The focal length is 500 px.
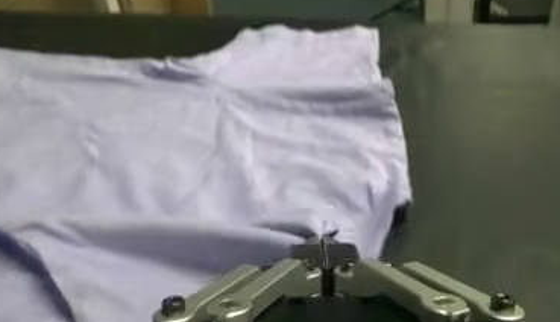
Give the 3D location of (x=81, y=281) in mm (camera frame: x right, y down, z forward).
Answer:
(-110, 67, 285)

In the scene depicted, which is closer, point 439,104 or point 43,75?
point 439,104

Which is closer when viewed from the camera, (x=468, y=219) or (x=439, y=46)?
(x=468, y=219)

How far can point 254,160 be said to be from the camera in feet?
1.182

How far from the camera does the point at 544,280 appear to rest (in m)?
0.258

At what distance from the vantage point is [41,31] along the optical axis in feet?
2.010

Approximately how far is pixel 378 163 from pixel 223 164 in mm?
110

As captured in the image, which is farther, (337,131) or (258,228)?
(337,131)

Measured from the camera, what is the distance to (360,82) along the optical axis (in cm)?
41.7

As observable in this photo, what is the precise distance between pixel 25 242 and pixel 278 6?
8.585 ft

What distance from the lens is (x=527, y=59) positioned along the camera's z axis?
1.422 feet

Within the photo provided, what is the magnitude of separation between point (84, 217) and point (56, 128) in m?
0.130

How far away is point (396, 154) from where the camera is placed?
34.5 centimetres

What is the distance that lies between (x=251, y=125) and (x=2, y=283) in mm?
196

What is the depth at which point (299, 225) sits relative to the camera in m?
0.297

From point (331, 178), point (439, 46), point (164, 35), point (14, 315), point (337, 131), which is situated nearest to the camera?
point (14, 315)

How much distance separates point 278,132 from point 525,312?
8.21 inches

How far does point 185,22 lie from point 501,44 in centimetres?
35.1

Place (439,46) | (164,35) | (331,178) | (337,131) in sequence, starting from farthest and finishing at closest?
(164,35) > (439,46) > (337,131) > (331,178)

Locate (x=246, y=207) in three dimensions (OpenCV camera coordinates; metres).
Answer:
(-0.021, 0.029, 0.320)

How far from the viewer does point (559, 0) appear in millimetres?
1259

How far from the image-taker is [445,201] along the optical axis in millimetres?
311

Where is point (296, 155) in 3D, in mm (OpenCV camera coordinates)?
(12, -4, 358)
